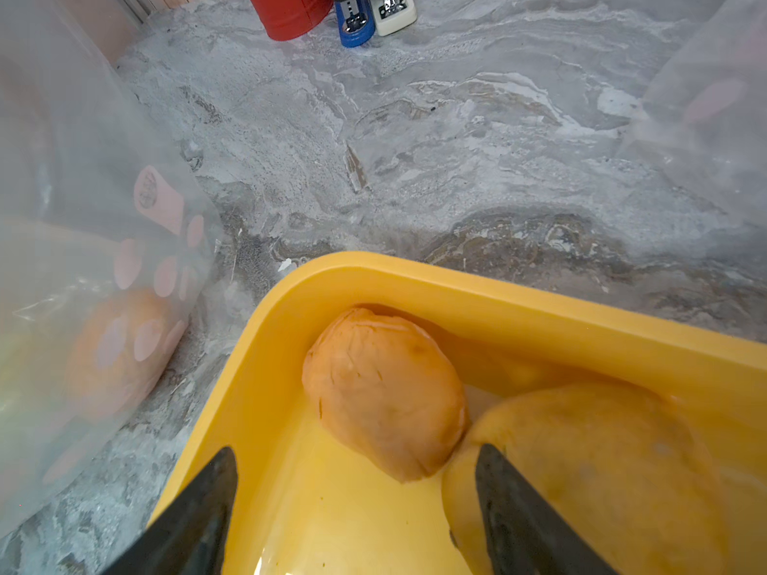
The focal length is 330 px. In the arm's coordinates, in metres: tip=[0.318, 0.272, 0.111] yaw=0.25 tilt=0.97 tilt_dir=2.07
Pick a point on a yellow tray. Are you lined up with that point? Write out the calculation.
Yellow tray: at (466, 289)
Where the gripper would land if lowered vertically: (399, 462)
Offset right in the picture ≈ 0.036 m
Offset up in the picture ≈ 0.057 m
Picture right, in the arm's axes = (cos(yaw), sin(yaw)) = (cos(0.25), sin(0.25)) = (0.969, 0.247)
Picture up, in the arm's axes = (-sin(yaw), cos(yaw)) = (-0.247, 0.969)
Move = offset right × picture right + offset up × picture up = 0.036 × (0.969, 0.247) + 0.057 × (-0.247, 0.969) = (0.021, 0.064) m
New position = tip + move = (0.318, 0.272) + (0.021, 0.064) = (0.339, 0.336) m
Distance to move = √(0.021² + 0.064²) = 0.067 m
Lined up (within 0.02 m)? 0.067 ≥ 0.02, so no
